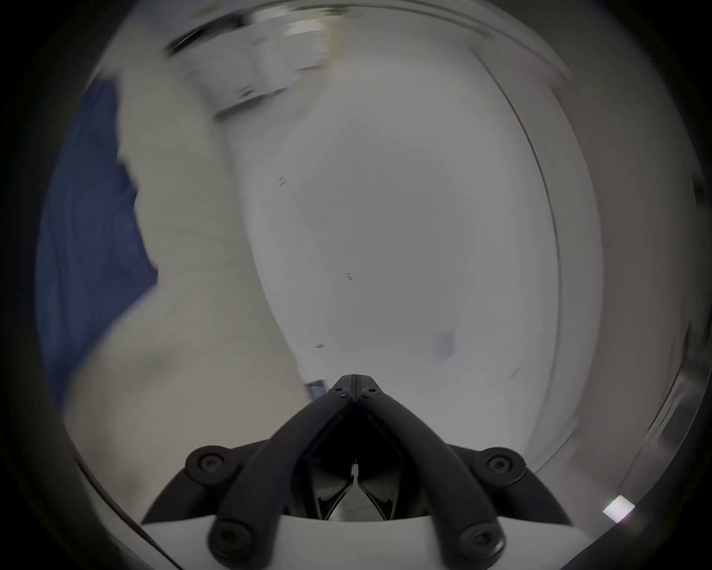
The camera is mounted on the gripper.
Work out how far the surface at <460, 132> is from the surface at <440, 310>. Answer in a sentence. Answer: The vector from the surface at <460, 132> to the surface at <440, 310> has a length of 1.38 m.
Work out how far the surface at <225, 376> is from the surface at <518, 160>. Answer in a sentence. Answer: The vector from the surface at <225, 376> to the surface at <518, 160> has a length of 2.48 m.
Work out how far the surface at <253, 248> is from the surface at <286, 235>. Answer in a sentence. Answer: The vector from the surface at <253, 248> to the surface at <286, 235> has a length of 0.20 m.
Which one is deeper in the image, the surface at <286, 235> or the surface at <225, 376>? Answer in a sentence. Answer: Of the pair the surface at <225, 376> and the surface at <286, 235>, the one farther out is the surface at <286, 235>.
